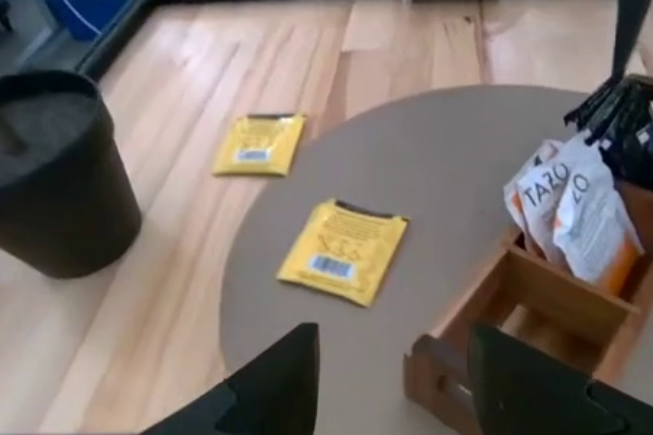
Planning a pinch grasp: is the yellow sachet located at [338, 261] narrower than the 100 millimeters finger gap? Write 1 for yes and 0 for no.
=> 1
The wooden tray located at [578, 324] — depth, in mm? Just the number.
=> 244
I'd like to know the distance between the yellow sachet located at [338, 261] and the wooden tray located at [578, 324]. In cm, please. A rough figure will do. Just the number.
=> 14
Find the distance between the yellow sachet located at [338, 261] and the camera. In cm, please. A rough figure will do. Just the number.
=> 30
